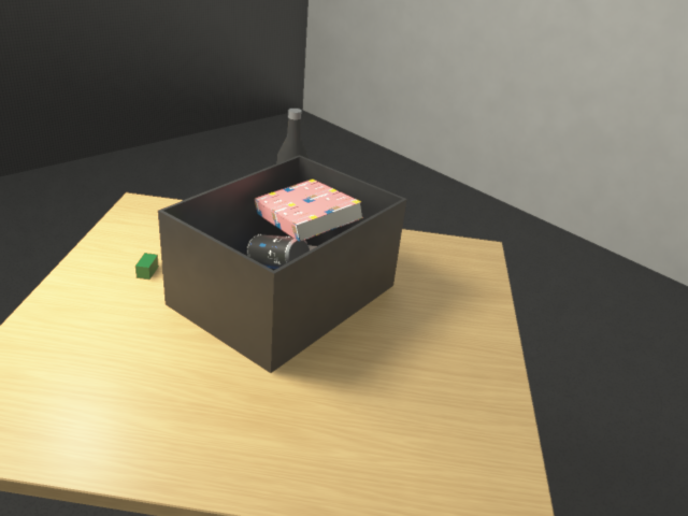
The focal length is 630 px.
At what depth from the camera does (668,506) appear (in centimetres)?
213.9

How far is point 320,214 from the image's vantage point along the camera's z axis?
4.027 feet

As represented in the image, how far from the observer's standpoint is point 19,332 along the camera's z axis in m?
1.197

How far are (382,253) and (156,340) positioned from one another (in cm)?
48.3

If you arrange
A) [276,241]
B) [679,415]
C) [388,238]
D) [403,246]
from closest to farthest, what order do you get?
[276,241], [388,238], [403,246], [679,415]

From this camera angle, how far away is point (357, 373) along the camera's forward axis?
1181 mm

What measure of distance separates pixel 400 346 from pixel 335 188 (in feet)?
1.296

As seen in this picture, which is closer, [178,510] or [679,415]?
[178,510]

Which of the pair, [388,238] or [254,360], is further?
[388,238]

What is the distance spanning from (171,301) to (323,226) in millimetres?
348

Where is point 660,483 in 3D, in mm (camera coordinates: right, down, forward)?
(1109, 789, 2222)

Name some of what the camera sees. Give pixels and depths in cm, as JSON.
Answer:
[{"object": "block", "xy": [146, 266], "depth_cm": 136.4}, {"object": "book", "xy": [307, 209], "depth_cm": 126.4}, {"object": "can", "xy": [275, 249], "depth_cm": 123.3}]

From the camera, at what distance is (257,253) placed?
4.161 feet

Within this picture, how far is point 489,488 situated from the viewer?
0.985m

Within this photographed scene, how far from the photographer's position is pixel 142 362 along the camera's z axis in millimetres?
1156

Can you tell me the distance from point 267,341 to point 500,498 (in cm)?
46.3

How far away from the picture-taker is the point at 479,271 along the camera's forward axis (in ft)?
4.995

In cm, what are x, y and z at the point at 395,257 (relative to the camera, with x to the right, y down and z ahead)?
(11.2, -0.1, 138.7)
